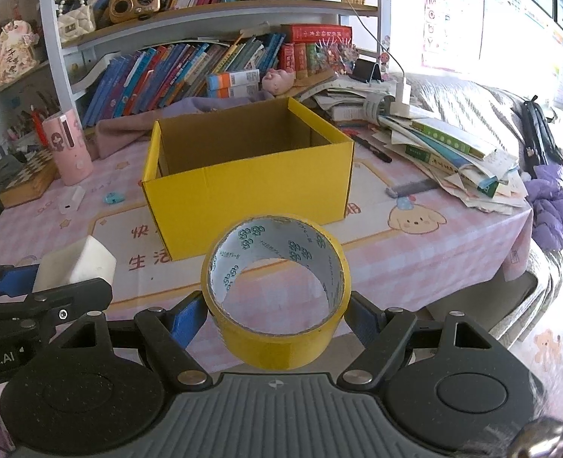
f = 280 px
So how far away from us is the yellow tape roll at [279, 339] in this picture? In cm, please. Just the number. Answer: 10.3
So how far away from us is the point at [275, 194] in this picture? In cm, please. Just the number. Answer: 31.9
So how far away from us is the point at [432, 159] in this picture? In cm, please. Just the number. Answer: 48.6
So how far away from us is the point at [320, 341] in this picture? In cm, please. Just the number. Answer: 11.3
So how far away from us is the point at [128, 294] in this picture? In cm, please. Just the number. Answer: 29.4
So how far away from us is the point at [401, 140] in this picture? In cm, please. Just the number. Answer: 50.2
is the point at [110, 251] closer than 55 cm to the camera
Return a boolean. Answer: True
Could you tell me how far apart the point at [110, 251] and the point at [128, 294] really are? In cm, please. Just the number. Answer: 9.4
